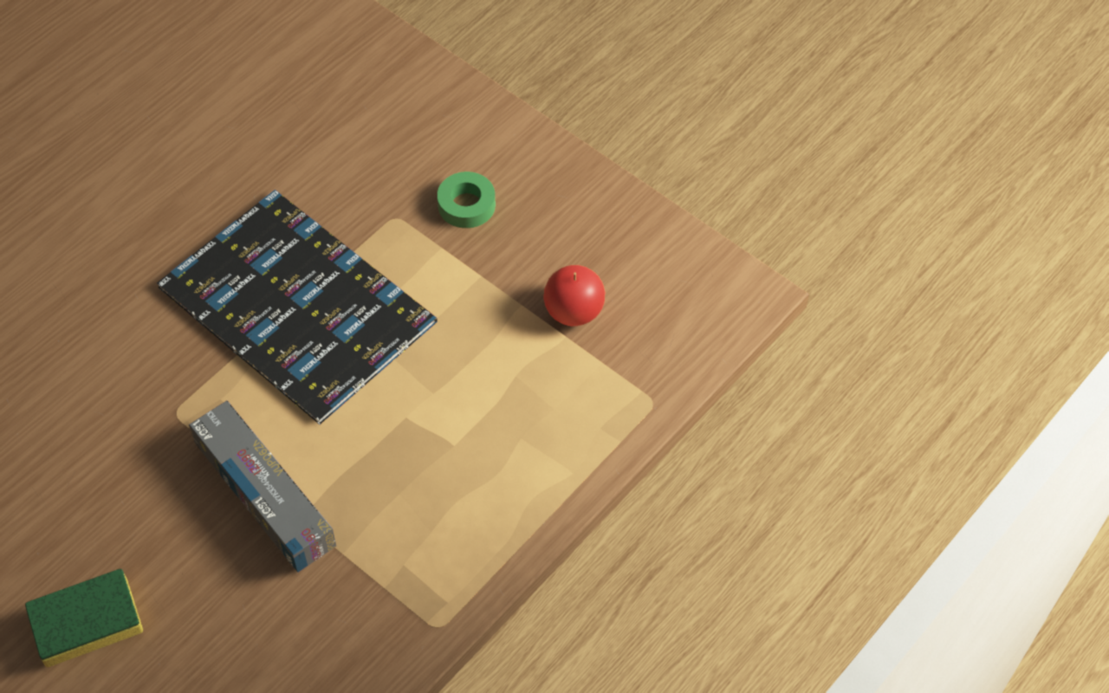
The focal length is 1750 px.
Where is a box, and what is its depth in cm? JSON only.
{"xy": [262, 486], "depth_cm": 163.3}
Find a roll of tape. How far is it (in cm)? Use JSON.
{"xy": [463, 186], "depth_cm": 185.9}
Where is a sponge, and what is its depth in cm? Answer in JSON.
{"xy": [83, 618], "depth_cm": 157.6}
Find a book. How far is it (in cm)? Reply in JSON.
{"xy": [297, 305], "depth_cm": 177.8}
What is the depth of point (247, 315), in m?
1.77
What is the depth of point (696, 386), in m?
1.74
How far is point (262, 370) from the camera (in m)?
1.74
